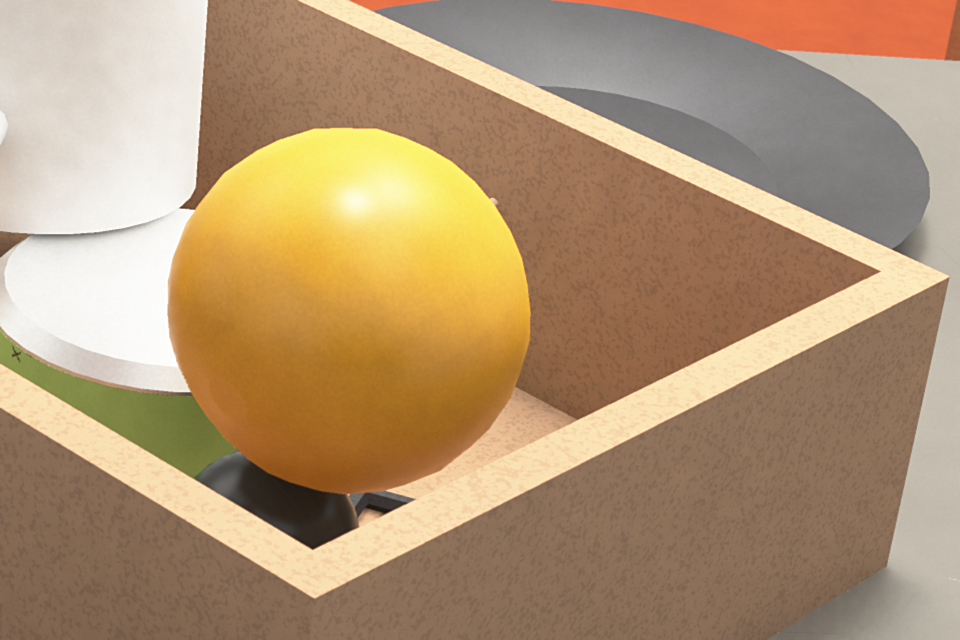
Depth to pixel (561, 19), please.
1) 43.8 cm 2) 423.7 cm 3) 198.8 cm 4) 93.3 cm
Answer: 4) 93.3 cm
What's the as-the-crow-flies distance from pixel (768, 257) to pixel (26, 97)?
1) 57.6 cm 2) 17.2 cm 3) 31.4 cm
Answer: 2) 17.2 cm
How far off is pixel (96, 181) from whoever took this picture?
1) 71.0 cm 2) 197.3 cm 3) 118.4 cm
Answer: 1) 71.0 cm
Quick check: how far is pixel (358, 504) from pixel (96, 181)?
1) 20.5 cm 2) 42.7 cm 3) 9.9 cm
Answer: 3) 9.9 cm
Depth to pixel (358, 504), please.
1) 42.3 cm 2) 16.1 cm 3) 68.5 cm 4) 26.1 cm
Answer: 3) 68.5 cm
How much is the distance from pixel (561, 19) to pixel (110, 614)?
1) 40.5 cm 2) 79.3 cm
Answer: 1) 40.5 cm
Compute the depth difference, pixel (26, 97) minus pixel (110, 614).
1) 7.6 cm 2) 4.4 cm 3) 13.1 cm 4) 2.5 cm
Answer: 3) 13.1 cm
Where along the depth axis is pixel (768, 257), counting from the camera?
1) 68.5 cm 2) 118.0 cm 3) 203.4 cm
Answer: 1) 68.5 cm
